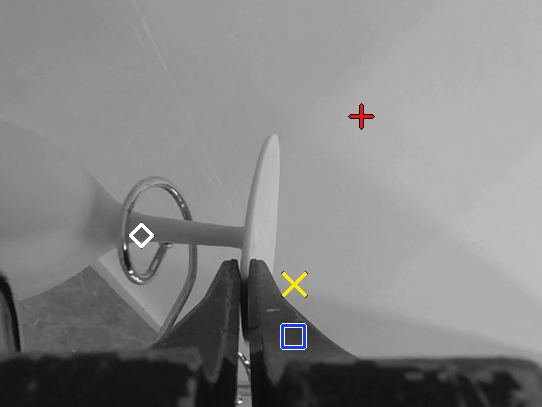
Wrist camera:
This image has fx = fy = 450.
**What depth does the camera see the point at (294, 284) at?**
Around 28.8 inches

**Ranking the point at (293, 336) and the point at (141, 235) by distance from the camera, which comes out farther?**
The point at (141, 235)

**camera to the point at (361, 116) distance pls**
Around 18.7 inches

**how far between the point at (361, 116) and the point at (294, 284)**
Around 13.6 inches

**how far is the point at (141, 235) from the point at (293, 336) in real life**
Around 3.6 inches

